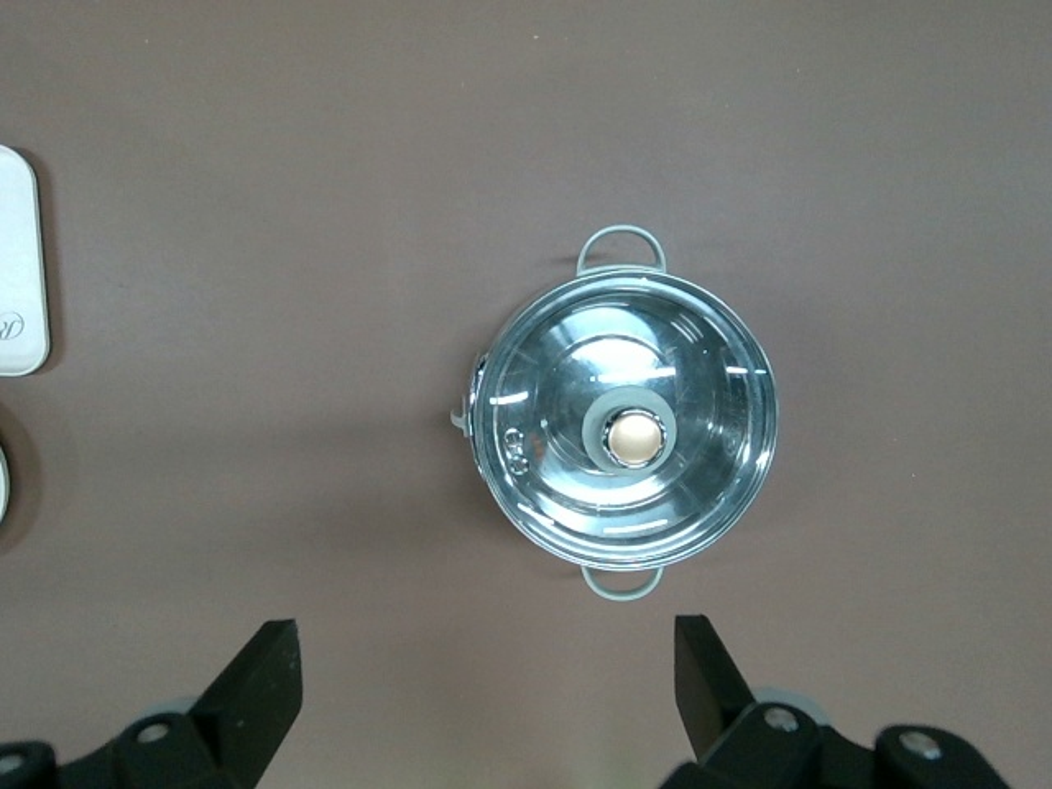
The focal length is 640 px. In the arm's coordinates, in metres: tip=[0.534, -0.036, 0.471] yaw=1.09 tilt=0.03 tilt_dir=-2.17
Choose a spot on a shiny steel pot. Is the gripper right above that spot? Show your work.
Shiny steel pot: pixel (618, 418)
Going straight down, the gripper lands at: (528, 412)
Gap right in the image ~ 0.068 m
Gap up in the image ~ 0.011 m
Image right, in the arm's axes = (cos(yaw), sin(yaw)) = (cos(1.09), sin(1.09)) = (0.462, 0.887)
Image up, in the arm's axes = (-sin(yaw), cos(yaw)) = (-0.887, 0.462)
Move = gap right * image right + gap up * image up = 0.068 * (0.462, 0.887) + 0.011 * (-0.887, 0.462) = (0.022, 0.065) m
Target = tip + move = (0.534, -0.036) + (0.022, 0.065) = (0.556, 0.029) m
Length of the move = sqrt(0.022**2 + 0.065**2) = 0.069 m
Lined up (within 0.02 m)? 0.069 >= 0.02, so no
